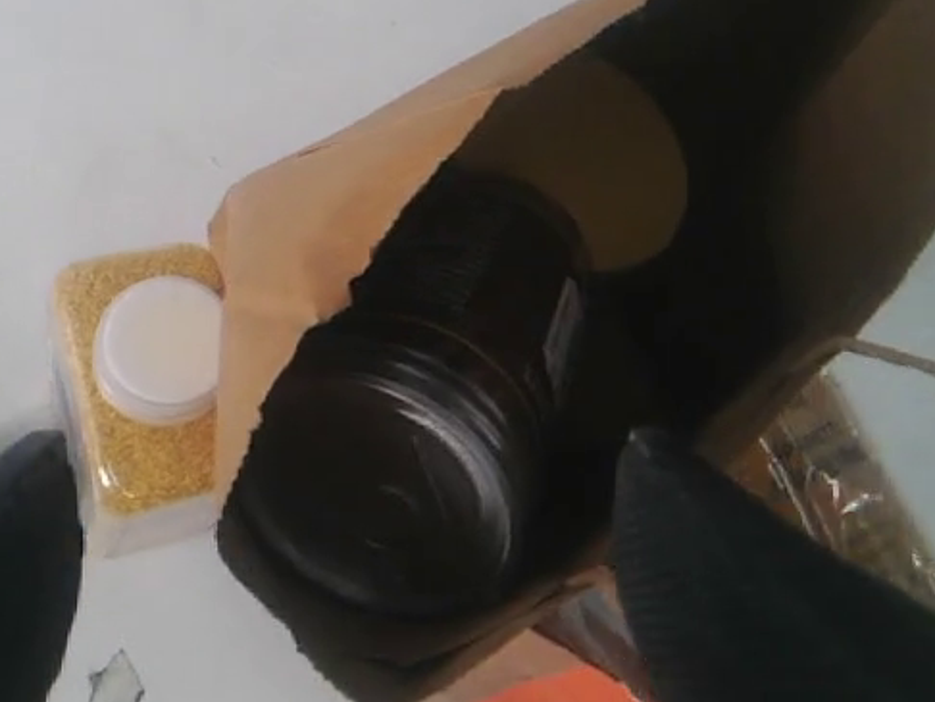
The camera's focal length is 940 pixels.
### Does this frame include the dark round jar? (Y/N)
Y.

